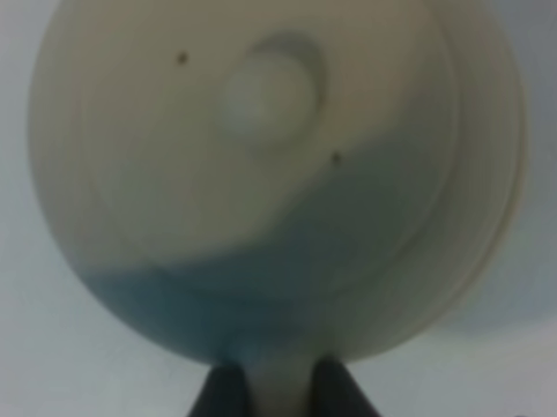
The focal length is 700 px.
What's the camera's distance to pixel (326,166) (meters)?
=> I'd estimate 0.157 m.
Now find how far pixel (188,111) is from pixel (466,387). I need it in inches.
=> Close to 3.8 in.
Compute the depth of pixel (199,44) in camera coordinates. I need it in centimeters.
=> Around 15.4 cm.
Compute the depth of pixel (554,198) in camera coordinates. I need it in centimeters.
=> I'd say 17.4 cm.
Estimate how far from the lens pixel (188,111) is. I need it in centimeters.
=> Roughly 15.6 cm.
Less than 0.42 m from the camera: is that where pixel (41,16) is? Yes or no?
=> yes
